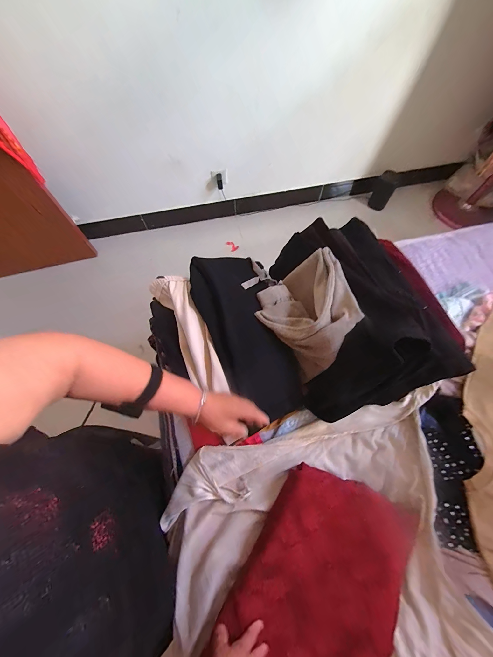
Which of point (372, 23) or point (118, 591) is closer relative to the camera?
point (118, 591)

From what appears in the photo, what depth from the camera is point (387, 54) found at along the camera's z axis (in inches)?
53.28

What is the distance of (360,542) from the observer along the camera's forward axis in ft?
1.815

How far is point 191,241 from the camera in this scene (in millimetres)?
1906

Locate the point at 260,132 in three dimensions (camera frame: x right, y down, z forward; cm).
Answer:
(8.4, -119.3, 153.4)

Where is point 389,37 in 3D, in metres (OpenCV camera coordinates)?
(0.741, -1.506, 1.302)

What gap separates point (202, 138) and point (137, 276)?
3.592ft

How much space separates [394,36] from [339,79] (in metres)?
0.286

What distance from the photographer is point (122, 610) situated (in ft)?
2.108

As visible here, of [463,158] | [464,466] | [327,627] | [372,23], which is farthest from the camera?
[463,158]

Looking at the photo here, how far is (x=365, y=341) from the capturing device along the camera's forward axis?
61.5cm

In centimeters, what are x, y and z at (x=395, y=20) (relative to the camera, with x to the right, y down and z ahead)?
(74.1, -153.5, 125.4)

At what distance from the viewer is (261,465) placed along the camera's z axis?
0.663m

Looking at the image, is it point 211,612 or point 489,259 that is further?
point 489,259

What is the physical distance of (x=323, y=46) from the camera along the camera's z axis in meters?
1.303

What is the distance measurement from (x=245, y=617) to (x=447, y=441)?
600 mm

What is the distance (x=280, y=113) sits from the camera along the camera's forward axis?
150.5 cm

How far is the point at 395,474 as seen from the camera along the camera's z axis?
2.089ft

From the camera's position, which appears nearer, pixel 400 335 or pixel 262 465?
pixel 400 335

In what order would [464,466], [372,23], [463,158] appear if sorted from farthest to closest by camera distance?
1. [463,158]
2. [372,23]
3. [464,466]

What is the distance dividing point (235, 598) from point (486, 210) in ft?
8.405

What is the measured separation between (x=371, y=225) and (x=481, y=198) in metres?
0.707

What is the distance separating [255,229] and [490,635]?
2.017m
